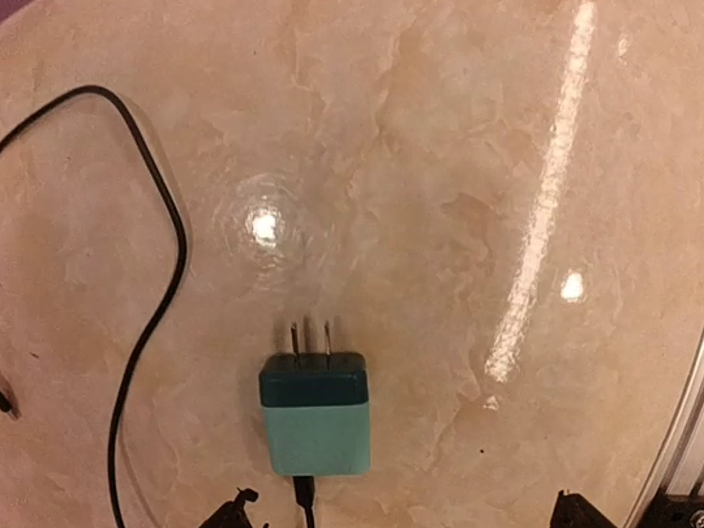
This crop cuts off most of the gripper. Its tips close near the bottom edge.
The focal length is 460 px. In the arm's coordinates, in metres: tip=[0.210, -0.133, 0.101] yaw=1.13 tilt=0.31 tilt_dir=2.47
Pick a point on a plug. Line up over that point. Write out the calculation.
Plug: at (314, 393)
Spot straight below the gripper: (382, 380)
Gap right in the image ≈ -0.025 m
Gap up in the image ≈ 0.005 m (measured in the arm's xy plane; from this camera angle, the point appears below the landing spot)
Image right, in the arm's axes = (cos(yaw), sin(yaw)) = (cos(1.13), sin(1.13)) = (0.427, 0.904)
Image up, in the arm's axes = (-sin(yaw), cos(yaw)) = (-0.904, 0.427)
Move = gap right × image right + gap up × image up = -0.025 × (0.427, 0.904) + 0.005 × (-0.904, 0.427) = (-0.015, -0.020) m
New position = tip + move = (0.210, -0.133) + (-0.015, -0.020) = (0.195, -0.153) m
Length of the move = √((-0.015)² + (-0.020)²) = 0.025 m
Lined up to begin with (within 0.02 m)? 0.025 ≥ 0.02, so no
